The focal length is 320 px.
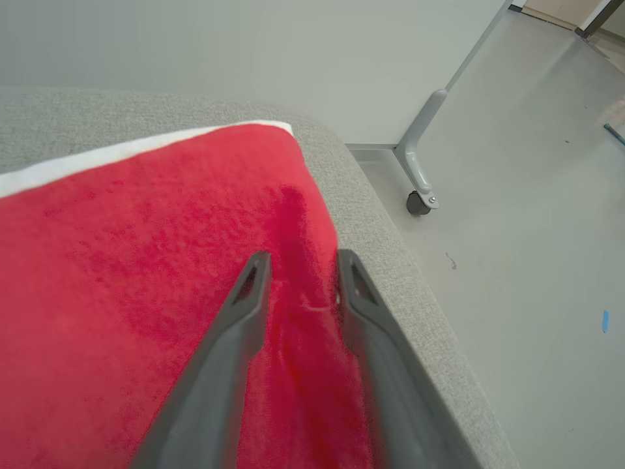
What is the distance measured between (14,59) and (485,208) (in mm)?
1139

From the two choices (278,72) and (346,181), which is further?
(278,72)

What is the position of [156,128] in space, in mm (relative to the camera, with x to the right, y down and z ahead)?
(-115, -78, 228)

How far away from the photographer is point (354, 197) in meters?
0.27

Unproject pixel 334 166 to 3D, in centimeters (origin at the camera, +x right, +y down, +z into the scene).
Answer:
(2.0, -6.1, 29.1)

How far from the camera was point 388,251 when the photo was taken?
252 millimetres

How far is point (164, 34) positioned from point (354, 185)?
1.283 ft

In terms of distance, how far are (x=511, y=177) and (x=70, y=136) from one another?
4.359ft

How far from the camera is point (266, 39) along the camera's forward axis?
20.04 inches

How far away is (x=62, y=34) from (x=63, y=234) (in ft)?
1.50

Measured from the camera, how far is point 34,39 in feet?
1.29

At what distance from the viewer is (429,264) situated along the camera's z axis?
29.86 inches

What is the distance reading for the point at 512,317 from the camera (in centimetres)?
76.6

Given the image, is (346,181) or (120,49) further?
(120,49)

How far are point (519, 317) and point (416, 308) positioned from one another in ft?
2.30

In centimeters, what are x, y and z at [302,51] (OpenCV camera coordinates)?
(-1.7, -31.4, 54.8)

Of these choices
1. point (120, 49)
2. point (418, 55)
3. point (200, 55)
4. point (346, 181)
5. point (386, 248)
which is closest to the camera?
point (386, 248)

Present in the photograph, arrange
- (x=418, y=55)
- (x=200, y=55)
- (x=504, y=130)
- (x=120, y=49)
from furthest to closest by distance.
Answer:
1. (x=504, y=130)
2. (x=418, y=55)
3. (x=200, y=55)
4. (x=120, y=49)

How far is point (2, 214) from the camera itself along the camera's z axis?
12.0 centimetres

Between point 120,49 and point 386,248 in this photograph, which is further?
point 120,49

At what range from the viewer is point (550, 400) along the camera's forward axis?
631mm

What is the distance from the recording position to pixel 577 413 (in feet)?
2.04

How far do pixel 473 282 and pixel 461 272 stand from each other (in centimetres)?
3.3
